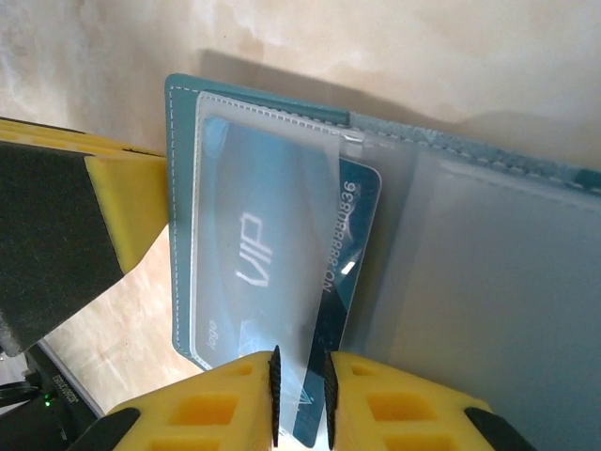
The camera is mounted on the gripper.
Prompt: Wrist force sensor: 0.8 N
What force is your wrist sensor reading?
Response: My wrist force sensor is reading 0.8 N.

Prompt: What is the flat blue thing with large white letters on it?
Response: A VIP card

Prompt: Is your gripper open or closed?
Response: My gripper looks nearly closed, with only a narrow gap between the fingertips.

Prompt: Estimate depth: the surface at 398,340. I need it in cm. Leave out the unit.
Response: 8.2

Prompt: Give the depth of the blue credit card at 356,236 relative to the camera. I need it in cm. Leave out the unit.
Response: 8.0

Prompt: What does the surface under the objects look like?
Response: It has a mottled, marble-like pattern in cream and beige.

